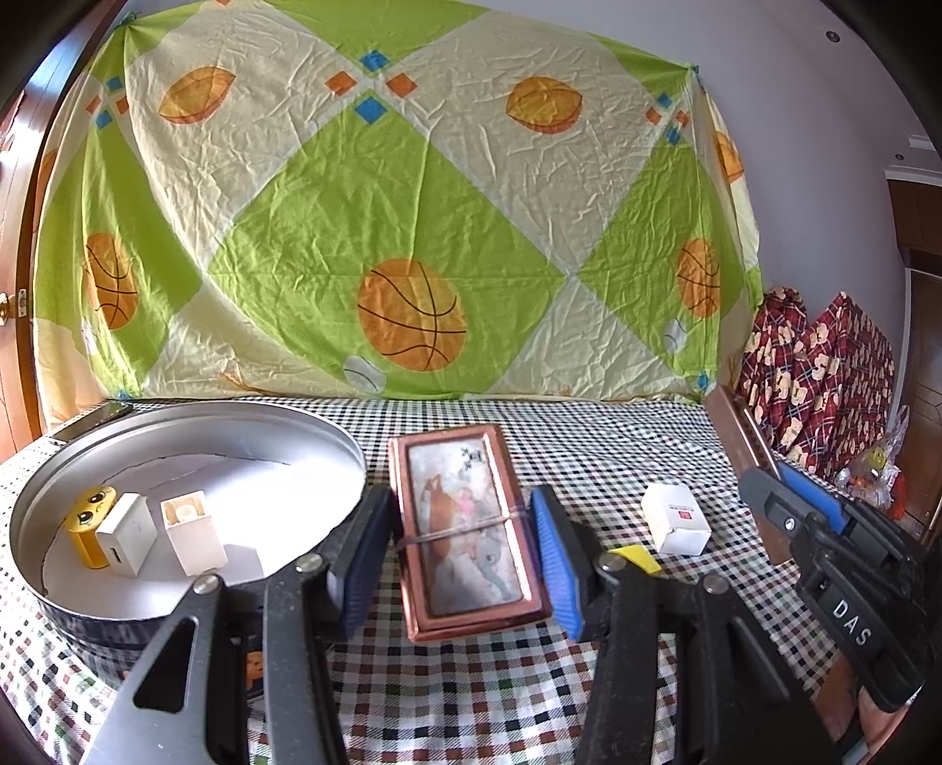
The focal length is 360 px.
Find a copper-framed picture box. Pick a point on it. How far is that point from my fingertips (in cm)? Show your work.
Where the fingertips would meet: pixel (459, 496), depth ≈ 13.1 cm
Copper-framed picture box: pixel (465, 545), depth ≈ 10.3 cm
Ahead = object depth - fingertip depth = 10.3 - 13.1 = -2.8 cm
Right of the fingertips ≈ 0.2 cm
Down from the fingertips ≈ 0.9 cm
Distance = √(ahead² + right² + down²) = √((-2.8)² + 0.2² + 0.9²) = 2.9 cm
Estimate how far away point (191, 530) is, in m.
0.150
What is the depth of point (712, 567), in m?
0.205
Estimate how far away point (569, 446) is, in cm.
42.4
